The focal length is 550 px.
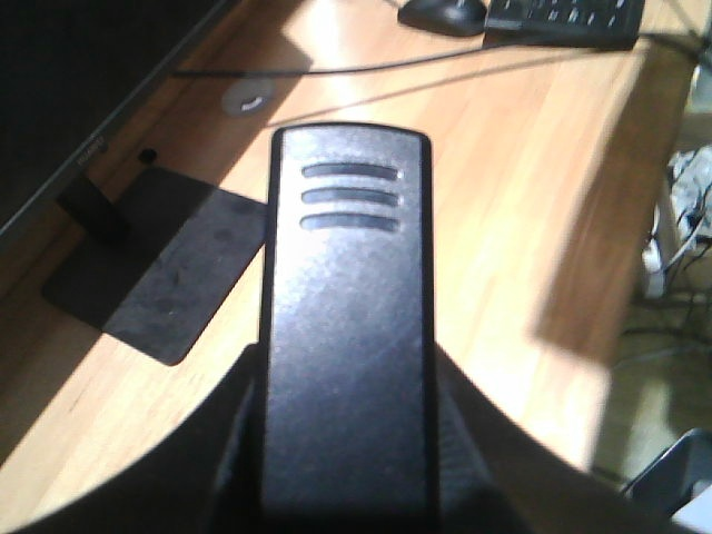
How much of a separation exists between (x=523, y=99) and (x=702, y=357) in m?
0.89

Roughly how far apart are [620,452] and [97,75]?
43.30 inches

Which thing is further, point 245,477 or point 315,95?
point 315,95

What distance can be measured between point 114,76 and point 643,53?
47.1 cm

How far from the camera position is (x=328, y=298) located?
0.299ft

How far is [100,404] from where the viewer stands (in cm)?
46.0

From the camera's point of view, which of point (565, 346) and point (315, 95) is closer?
point (565, 346)

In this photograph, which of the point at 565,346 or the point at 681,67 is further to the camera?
the point at 681,67

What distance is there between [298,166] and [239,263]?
40.2cm

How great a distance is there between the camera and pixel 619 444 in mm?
1061

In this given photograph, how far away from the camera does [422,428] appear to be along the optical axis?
8.1 centimetres

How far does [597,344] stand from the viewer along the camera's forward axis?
380 millimetres

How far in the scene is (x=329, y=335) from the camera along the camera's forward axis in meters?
0.09

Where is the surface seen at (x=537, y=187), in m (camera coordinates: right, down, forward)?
(0.166, -0.049, 0.461)

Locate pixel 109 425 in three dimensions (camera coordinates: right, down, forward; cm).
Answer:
(-18.6, 14.5, 44.8)

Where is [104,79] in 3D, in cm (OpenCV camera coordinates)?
(-16.3, -11.5, 38.1)

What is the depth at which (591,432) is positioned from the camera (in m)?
0.35

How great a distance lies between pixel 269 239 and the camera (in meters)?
0.10

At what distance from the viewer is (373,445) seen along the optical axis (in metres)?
0.08

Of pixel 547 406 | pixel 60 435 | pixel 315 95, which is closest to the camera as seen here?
pixel 547 406

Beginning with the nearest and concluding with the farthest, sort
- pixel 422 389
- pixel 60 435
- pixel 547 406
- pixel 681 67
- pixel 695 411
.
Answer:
pixel 422 389 < pixel 547 406 < pixel 60 435 < pixel 681 67 < pixel 695 411

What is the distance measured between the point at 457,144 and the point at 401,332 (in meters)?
0.45

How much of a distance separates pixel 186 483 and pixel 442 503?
30mm
